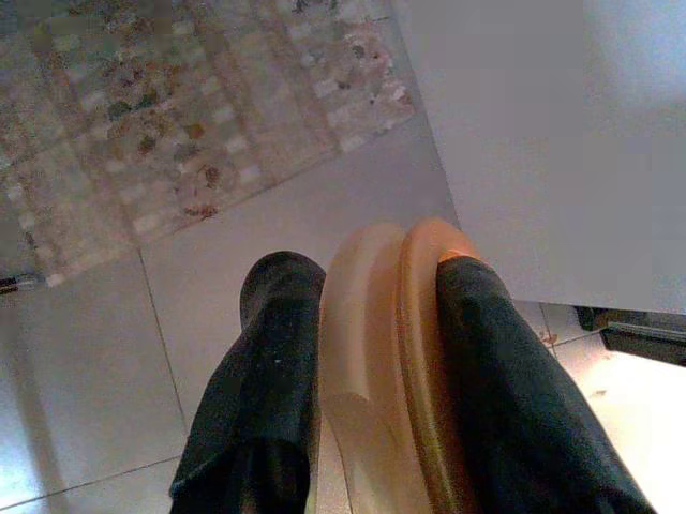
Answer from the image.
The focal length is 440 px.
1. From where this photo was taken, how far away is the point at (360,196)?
~26 inches
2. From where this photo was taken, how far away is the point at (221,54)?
~26 inches
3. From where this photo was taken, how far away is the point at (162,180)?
~26 inches
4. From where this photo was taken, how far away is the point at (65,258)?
~25 inches
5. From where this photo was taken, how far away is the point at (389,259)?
~3 inches
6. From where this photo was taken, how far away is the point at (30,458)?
~24 inches
